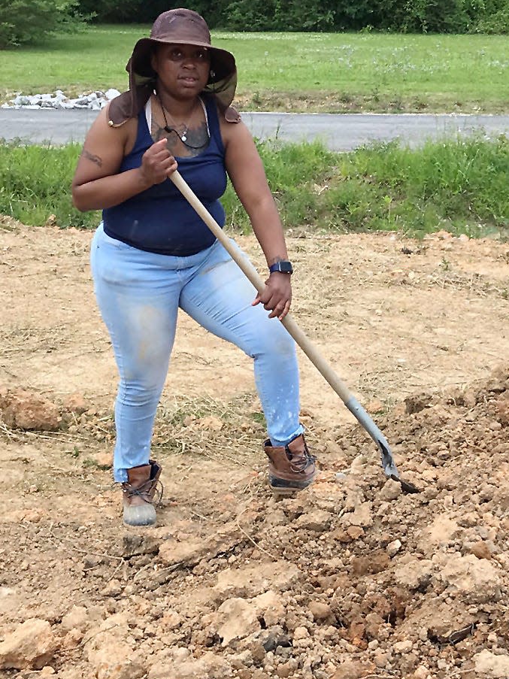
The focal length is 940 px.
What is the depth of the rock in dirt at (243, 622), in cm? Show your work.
Endpoints: (211, 629), (281, 599)
True span ≈ 21.8 cm
Apparent span = √((281 - 211)² + (629 - 599)²) = 76 px
Distance from the camera = focal length × true span / apparent span = 940 × 21.8 / 76 = 269.6 cm
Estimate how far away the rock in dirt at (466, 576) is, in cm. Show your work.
Endpoints: (438, 579), (501, 579)
True span ≈ 18.6 cm
Apparent span = 501 - 438 = 63 px
Distance from the camera = focal length × true span / apparent span = 940 × 18.6 / 63 = 277.5 cm
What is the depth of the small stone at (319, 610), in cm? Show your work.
Endpoints: (309, 612), (333, 612)
True span ≈ 7.1 cm
Apparent span = 333 - 309 = 24 px
Distance from the camera = focal length × true span / apparent span = 940 × 7.1 / 24 = 278.1 cm
